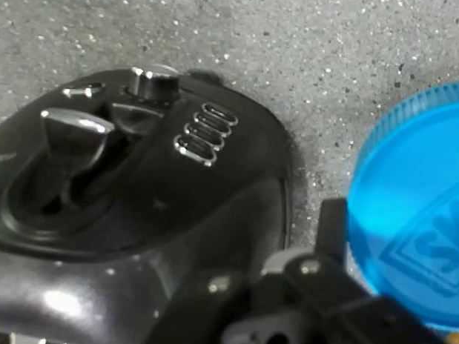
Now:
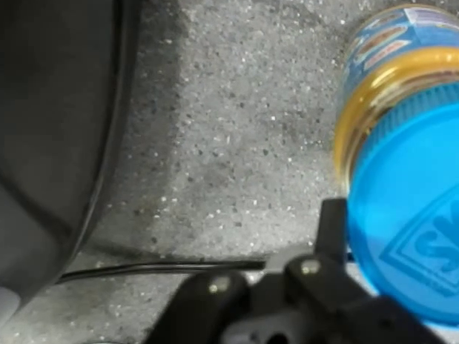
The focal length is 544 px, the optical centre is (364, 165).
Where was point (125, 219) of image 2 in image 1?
out of view
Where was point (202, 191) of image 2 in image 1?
out of view
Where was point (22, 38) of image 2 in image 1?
hidden
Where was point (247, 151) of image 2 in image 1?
hidden
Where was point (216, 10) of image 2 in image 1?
hidden
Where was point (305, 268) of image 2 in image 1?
on the gripper
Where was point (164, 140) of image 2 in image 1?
hidden
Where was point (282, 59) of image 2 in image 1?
hidden
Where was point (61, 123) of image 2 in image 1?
out of view
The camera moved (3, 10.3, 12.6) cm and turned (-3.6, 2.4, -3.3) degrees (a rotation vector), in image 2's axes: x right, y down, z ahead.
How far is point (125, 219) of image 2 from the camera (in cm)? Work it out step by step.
Same point in image 1: out of view, so can't triangulate
Estimated depth ≈ 31.4 cm
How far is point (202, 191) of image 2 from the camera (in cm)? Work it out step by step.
Same point in image 1: out of view, so can't triangulate
Estimated depth ≈ 30.8 cm
